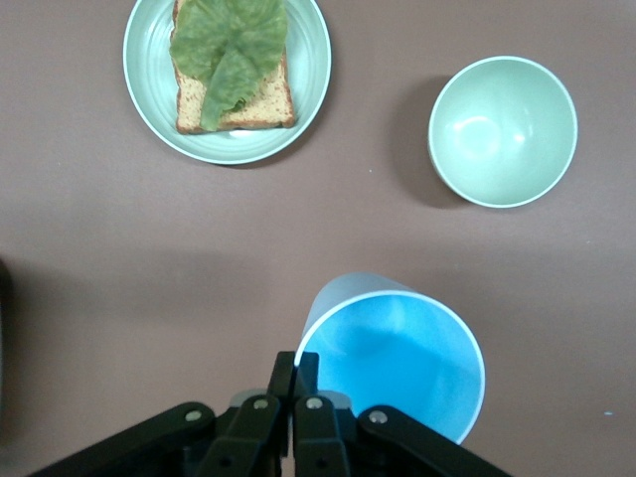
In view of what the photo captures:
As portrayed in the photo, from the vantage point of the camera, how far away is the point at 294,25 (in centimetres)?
38.2

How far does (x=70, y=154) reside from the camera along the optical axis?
0.397 meters

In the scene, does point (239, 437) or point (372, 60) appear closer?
point (239, 437)

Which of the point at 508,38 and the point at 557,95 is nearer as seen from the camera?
the point at 557,95

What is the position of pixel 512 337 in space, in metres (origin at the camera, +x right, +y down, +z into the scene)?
(0.208, 0.103, 0.417)

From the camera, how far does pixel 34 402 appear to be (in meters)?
0.419

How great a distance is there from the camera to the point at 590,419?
42.6 cm

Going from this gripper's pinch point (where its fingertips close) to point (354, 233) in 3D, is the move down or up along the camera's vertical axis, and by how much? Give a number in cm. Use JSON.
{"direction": "up", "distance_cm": 7.2}

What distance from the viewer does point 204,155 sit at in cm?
38.0

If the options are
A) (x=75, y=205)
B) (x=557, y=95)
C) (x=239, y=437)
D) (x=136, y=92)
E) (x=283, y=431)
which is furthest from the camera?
(x=75, y=205)

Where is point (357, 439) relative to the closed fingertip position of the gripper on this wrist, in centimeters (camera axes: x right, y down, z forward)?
(2.1, -0.6, -5.5)

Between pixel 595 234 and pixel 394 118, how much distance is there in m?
0.249

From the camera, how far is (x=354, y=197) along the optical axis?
1.323 ft

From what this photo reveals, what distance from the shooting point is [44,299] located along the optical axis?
40.9 centimetres

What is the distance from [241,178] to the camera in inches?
15.78

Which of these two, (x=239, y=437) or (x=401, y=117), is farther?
(x=401, y=117)

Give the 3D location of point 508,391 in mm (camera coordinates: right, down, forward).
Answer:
(207, 164, 422)

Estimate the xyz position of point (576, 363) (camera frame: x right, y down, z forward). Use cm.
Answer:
(28.2, 13.3, 42.0)

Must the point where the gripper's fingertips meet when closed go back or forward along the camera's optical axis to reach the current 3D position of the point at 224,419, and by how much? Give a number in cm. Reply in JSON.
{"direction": "back", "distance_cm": 4.8}

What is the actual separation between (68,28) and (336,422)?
0.465 m

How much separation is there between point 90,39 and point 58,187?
15.5cm

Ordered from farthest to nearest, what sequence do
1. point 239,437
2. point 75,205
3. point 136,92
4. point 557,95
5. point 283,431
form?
1. point 75,205
2. point 136,92
3. point 557,95
4. point 283,431
5. point 239,437

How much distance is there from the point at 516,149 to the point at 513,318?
179 millimetres

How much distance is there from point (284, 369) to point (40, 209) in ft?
1.279

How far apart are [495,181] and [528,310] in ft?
0.482

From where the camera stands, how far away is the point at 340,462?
86 millimetres

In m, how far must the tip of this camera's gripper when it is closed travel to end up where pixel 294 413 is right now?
0.052
